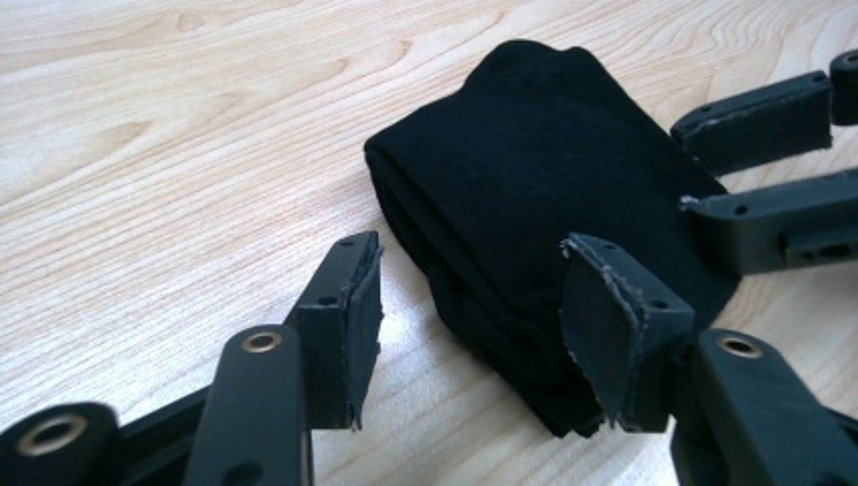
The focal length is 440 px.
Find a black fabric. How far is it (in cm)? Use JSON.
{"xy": [531, 158], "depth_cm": 11.0}
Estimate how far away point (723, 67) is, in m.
0.232
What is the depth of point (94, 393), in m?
0.104
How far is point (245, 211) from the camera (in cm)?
14.0
